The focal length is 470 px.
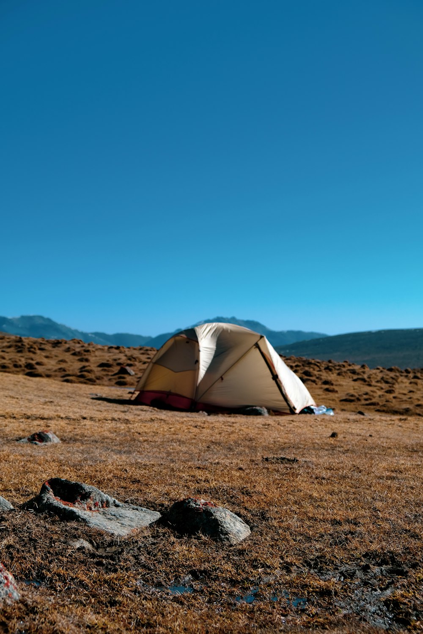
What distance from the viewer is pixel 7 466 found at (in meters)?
7.93

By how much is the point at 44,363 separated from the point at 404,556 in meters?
30.9

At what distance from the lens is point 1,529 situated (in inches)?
200

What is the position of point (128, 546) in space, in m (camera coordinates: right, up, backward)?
(-0.89, -2.45, -5.05)

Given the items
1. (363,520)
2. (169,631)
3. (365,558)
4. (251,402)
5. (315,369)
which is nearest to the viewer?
(169,631)

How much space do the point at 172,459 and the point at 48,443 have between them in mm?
2967

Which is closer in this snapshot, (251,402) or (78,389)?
(251,402)

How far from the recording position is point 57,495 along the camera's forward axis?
6.07m

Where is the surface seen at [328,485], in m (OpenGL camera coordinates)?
(1.92, -2.77, -7.81)

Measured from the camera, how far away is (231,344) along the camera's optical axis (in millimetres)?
20250

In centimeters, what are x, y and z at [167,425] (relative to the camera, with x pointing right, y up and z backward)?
(-133, -329, -1438)

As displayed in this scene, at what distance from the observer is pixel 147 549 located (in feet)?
16.4

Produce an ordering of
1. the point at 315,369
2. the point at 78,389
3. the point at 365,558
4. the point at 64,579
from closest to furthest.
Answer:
1. the point at 64,579
2. the point at 365,558
3. the point at 78,389
4. the point at 315,369

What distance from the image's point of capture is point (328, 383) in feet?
103

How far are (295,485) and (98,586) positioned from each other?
4229 millimetres

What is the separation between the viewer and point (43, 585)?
13.7 ft

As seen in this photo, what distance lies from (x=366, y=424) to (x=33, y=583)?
49.7 feet

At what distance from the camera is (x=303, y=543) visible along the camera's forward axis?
535cm

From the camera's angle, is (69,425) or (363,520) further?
(69,425)

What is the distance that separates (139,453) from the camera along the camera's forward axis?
10.1 m

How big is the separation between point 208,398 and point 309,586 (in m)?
14.7

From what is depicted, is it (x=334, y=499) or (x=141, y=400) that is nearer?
(x=334, y=499)

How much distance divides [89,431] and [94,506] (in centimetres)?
668
